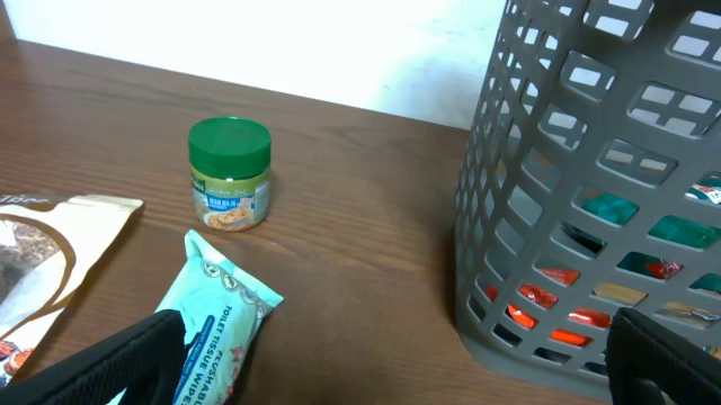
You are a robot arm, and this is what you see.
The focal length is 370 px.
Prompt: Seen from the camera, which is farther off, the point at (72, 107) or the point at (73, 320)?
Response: the point at (72, 107)

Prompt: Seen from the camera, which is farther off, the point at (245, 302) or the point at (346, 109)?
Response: the point at (346, 109)

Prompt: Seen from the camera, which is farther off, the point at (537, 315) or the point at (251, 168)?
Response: the point at (251, 168)

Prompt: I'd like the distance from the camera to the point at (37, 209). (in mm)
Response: 260 mm

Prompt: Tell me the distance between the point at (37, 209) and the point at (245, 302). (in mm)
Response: 170 mm

